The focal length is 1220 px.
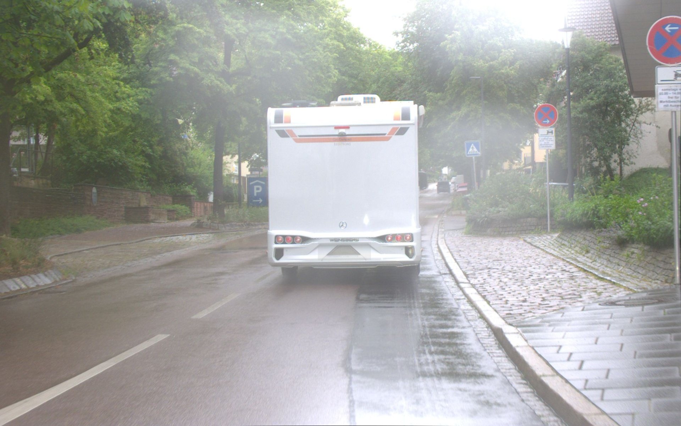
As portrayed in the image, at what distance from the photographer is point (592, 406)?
773cm

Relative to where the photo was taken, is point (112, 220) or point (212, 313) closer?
point (212, 313)

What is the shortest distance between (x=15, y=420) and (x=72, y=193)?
32313 millimetres

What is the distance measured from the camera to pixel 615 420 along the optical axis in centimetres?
723

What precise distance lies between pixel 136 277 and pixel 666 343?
1086 cm

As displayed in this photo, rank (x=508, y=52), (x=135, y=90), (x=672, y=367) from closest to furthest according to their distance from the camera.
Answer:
(x=672, y=367)
(x=135, y=90)
(x=508, y=52)

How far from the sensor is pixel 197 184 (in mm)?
54863

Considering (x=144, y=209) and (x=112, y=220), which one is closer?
(x=112, y=220)

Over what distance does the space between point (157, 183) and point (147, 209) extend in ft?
13.8

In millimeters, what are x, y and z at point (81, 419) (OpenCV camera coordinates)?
(-1619, 1317, 7653)

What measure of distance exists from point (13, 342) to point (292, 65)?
33493 mm

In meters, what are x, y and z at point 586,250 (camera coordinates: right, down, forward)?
(4.50, 0.75, 22.05)

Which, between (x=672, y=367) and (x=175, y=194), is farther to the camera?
(x=175, y=194)

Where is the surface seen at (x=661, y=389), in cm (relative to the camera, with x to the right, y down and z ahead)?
(216, 120, 812)

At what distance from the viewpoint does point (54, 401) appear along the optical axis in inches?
327

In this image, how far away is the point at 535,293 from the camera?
49.4 ft

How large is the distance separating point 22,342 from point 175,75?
2737 cm

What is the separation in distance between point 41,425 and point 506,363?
164 inches

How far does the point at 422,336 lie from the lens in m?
17.2

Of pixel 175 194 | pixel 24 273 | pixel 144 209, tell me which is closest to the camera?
pixel 24 273

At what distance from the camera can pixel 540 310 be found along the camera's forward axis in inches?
519

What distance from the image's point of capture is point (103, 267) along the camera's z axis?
22075 mm

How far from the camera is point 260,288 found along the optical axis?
16.9 meters
